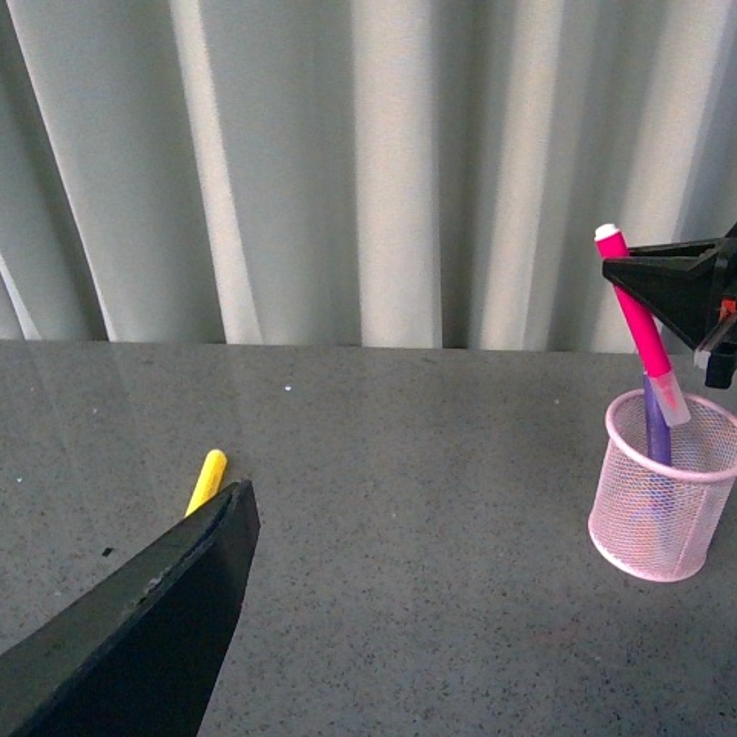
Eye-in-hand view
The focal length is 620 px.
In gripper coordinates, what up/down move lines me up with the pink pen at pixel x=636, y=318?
In the gripper's frame, the vertical correction needed to align with the pink pen at pixel x=636, y=318 is 2.8 inches down.
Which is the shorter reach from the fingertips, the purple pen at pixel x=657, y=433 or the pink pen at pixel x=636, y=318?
Relative to the fingertips, the closer of the purple pen at pixel x=657, y=433 and the pink pen at pixel x=636, y=318 is the pink pen.
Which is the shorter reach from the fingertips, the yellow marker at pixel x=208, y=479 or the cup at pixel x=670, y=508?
Relative to the fingertips, the closer of the yellow marker at pixel x=208, y=479 and the cup at pixel x=670, y=508 is the cup.
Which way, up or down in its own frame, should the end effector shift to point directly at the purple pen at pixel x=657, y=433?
For pointing at the purple pen at pixel x=657, y=433, the required vertical shift in the gripper's own frame is down.
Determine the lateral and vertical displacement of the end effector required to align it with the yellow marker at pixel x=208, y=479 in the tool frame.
The in-plane displacement from the gripper axis to the yellow marker at pixel x=208, y=479 amounts to 7.2 inches left and 8.8 inches down.
